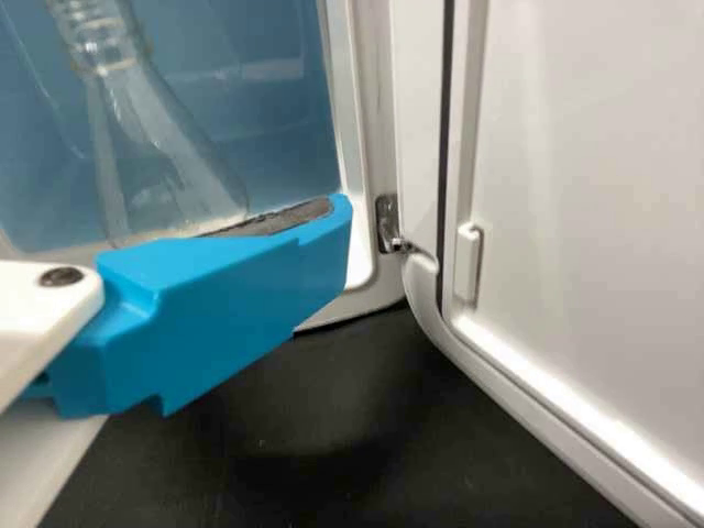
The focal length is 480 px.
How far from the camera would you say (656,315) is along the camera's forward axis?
0.132 meters

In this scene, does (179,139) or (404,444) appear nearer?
(404,444)

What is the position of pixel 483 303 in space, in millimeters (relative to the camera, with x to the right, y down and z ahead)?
(55, 15, 194)

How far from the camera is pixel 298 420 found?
0.221 metres

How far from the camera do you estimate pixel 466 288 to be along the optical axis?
19.0 cm

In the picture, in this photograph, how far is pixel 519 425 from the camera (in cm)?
20.7

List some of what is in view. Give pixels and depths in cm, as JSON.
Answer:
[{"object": "flask", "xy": [142, 142], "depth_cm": 23.8}]

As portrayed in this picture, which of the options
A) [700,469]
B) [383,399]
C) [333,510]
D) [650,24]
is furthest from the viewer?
[383,399]

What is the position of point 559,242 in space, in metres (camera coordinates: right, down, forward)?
(0.065, -0.007, 0.149)

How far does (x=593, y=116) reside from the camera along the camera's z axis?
0.123m

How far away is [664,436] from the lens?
0.482 ft

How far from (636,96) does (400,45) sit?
81 mm

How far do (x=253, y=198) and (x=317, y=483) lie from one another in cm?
18.2

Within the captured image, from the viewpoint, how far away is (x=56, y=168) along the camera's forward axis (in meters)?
0.345

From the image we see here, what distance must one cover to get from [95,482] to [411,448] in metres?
0.138

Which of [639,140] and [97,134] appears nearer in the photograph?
[639,140]

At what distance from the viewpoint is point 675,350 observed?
0.131 m

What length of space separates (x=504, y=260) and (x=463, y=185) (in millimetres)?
31
